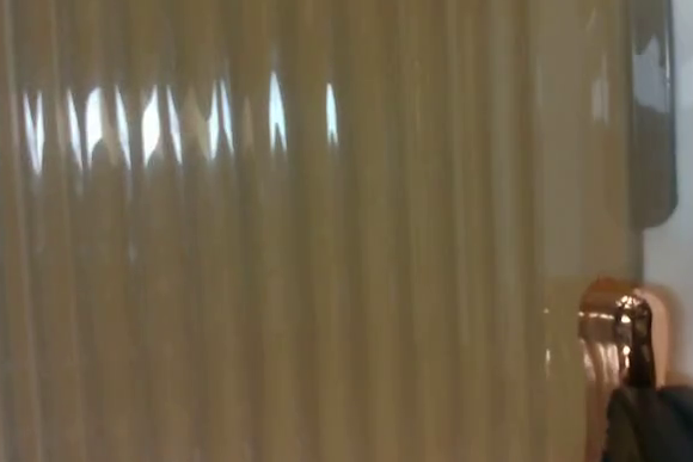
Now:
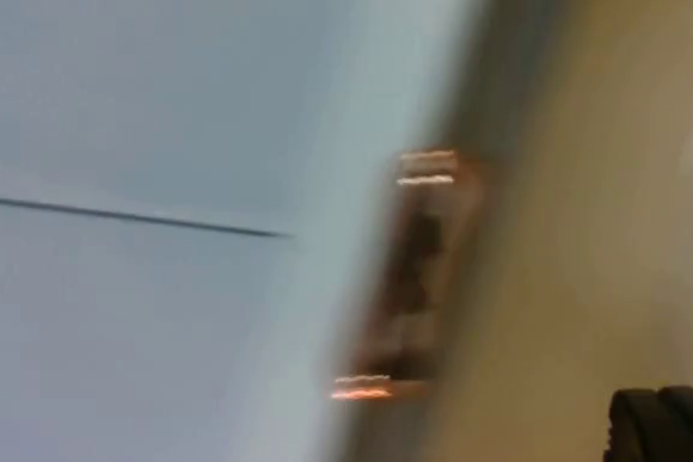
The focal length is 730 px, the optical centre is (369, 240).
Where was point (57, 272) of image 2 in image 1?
out of view
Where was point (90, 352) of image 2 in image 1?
out of view
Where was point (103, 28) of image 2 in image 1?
out of view
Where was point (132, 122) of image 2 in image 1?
out of view
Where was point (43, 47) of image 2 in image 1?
out of view
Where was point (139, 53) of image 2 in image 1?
out of view
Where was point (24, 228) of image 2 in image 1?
out of view
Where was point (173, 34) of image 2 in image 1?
out of view
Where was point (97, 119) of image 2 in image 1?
out of view
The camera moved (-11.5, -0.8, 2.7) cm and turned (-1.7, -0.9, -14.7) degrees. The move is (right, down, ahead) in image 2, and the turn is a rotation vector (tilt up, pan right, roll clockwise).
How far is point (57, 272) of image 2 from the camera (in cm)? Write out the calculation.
In image 1: out of view, so can't triangulate
Depth ≈ 39.2 cm
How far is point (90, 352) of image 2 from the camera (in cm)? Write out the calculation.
In image 1: out of view, so can't triangulate
Depth ≈ 41.4 cm
